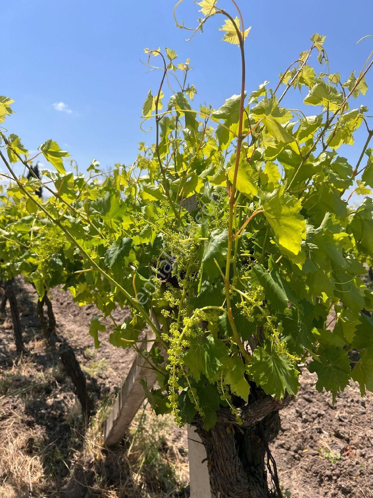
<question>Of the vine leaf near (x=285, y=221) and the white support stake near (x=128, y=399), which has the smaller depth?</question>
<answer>It's the vine leaf.</answer>
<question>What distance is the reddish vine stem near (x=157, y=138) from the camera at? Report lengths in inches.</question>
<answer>Looks like 36.6 inches.</answer>
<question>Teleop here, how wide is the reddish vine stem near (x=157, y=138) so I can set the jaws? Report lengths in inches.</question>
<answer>Something like 0.3 inches.</answer>
